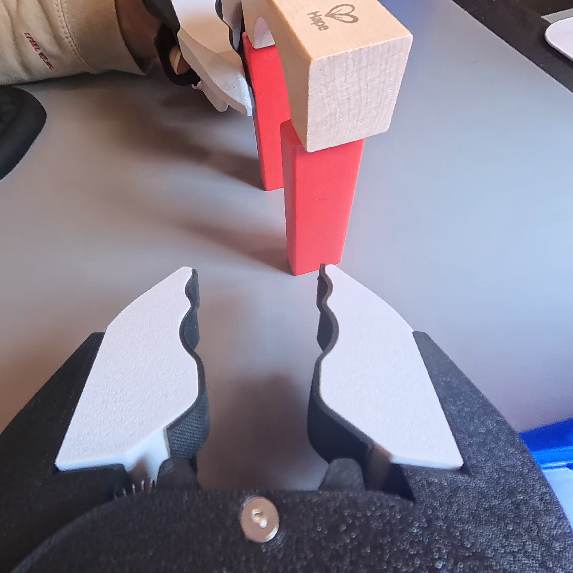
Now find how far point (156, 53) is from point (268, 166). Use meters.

0.178 meters

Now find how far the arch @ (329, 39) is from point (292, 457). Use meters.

0.157 meters

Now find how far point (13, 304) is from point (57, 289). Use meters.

0.028 meters

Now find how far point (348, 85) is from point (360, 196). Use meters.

0.129 meters

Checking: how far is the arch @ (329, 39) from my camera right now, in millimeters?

93 millimeters

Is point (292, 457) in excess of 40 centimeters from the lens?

no

